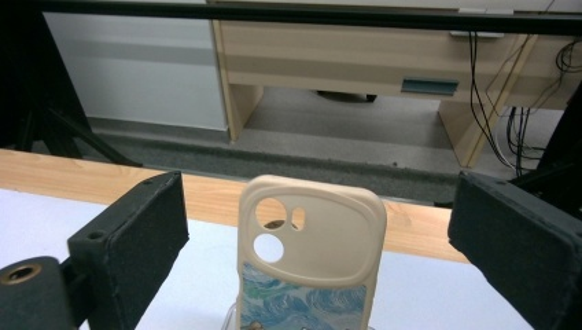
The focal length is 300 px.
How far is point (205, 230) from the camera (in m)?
0.338
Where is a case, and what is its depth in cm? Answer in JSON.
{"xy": [309, 261], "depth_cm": 16.7}
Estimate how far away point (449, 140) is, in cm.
161.2
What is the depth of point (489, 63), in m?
1.122
